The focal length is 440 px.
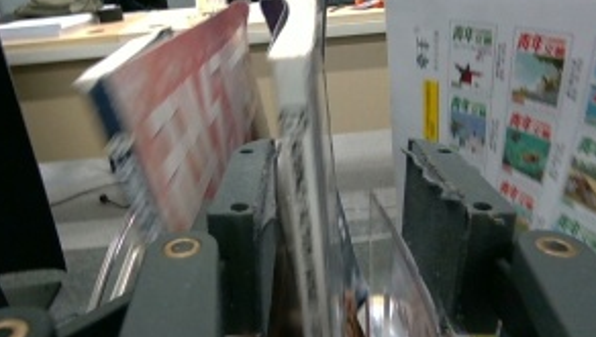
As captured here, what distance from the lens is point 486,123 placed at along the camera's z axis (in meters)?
0.211

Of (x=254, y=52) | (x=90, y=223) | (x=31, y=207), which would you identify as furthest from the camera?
(x=90, y=223)

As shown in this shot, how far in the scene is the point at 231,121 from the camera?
179mm

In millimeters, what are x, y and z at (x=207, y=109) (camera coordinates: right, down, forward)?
(-31, -20, 149)

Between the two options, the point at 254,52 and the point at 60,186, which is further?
the point at 60,186

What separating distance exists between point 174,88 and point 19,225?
50.48 inches

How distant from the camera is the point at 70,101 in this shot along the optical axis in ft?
4.694

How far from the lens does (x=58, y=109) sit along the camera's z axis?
1440 mm

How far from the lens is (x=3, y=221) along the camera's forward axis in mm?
1173

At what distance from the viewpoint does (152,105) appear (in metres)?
0.109

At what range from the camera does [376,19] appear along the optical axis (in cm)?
136.9

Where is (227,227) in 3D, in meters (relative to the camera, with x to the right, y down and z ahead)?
(-0.012, 0.010, 0.075)

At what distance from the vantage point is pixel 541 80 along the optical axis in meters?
0.179

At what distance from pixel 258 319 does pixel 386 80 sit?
1479 mm

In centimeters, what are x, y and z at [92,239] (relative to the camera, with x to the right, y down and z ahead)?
(-76.5, 26.5, 167.5)

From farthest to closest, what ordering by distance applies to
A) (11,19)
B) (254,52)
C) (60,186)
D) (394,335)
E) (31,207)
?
1. (60,186)
2. (11,19)
3. (254,52)
4. (31,207)
5. (394,335)

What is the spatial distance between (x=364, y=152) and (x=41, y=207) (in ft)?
4.757

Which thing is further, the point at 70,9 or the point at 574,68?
the point at 70,9

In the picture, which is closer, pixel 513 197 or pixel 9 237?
pixel 513 197

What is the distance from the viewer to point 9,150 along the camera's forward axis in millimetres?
1084

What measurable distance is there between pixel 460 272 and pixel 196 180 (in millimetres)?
74

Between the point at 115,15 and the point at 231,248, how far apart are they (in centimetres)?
176.9

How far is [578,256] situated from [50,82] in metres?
1.591
